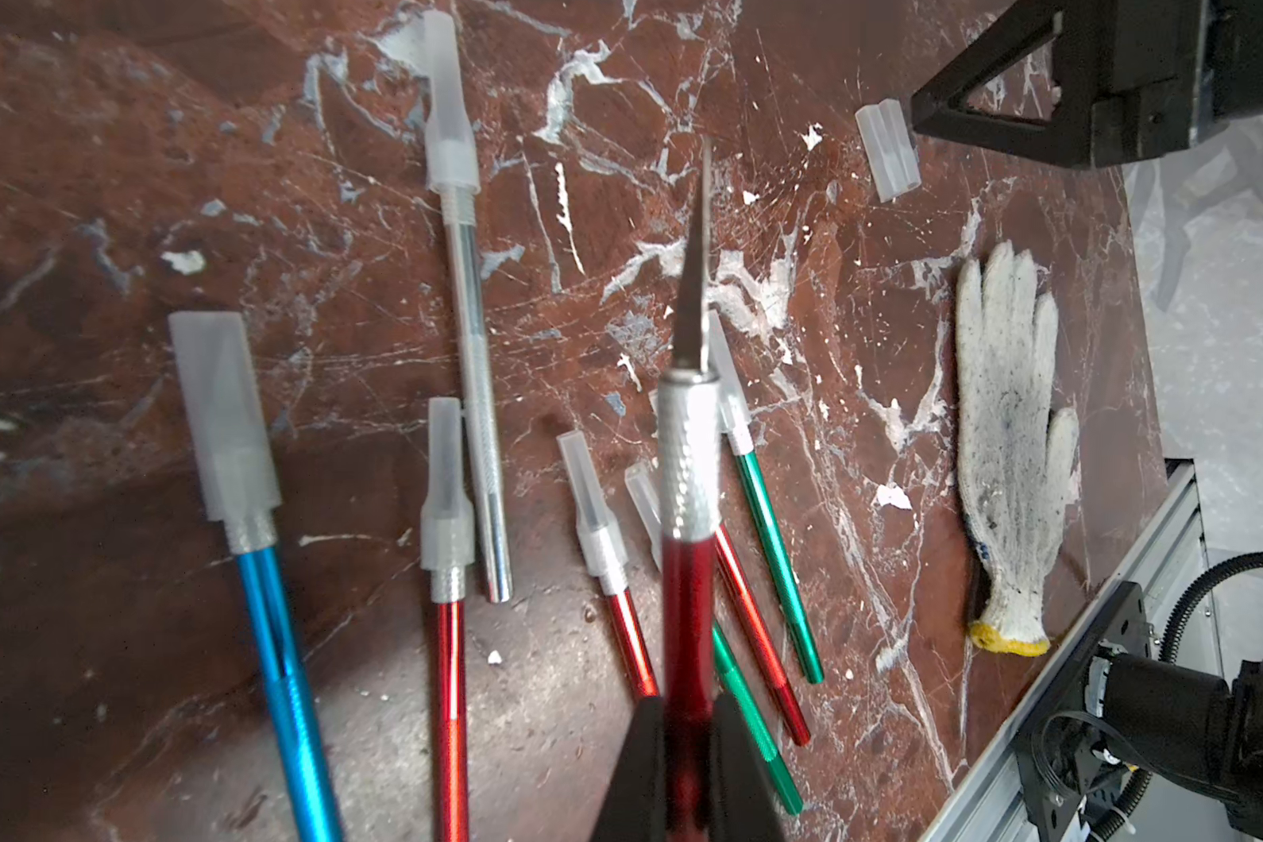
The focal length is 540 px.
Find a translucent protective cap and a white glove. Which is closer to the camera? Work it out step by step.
Translucent protective cap: pixel (210, 344), depth: about 10.9 cm
White glove: pixel (1015, 463), depth: about 31.5 cm
Comparison: 10.9 < 31.5
Closer: translucent protective cap
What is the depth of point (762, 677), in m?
0.203
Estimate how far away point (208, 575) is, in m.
0.115
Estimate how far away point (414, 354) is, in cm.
14.0
